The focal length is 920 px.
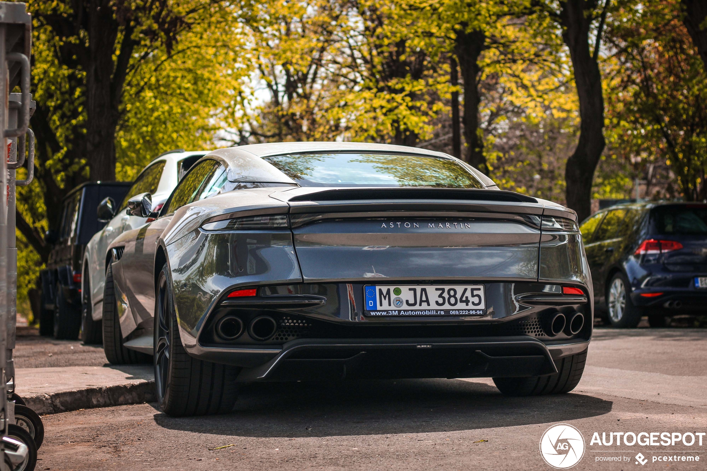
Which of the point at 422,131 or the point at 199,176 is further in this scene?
the point at 422,131

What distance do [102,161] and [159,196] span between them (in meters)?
9.50

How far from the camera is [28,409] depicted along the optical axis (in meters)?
3.93

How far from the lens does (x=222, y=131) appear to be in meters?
32.9

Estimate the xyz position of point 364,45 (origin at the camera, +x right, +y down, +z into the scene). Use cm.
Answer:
(34, -569, 2764)

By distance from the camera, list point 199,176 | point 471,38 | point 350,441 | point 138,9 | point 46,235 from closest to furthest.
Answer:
point 350,441
point 199,176
point 46,235
point 138,9
point 471,38

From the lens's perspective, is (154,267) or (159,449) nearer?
(159,449)

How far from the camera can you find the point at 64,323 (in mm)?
13258

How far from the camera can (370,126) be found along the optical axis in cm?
2719

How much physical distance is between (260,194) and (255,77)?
30.2 meters

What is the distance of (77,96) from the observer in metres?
21.2

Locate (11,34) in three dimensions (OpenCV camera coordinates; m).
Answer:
(-1.29, -0.76, 3.47)

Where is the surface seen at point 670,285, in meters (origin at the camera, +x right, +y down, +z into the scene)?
(4.06, 0.64, 11.82)

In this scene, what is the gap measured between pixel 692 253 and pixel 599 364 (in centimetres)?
477

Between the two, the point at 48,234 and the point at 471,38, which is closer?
the point at 48,234

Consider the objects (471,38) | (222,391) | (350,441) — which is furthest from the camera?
(471,38)

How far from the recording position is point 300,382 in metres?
6.49

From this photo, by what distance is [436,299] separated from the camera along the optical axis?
4.56m

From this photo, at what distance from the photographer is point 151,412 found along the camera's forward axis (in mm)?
5383

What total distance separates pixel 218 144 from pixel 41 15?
15.3m

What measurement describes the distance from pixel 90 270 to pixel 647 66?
1799 cm

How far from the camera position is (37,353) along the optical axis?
999 cm

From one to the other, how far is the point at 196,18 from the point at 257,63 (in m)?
6.20
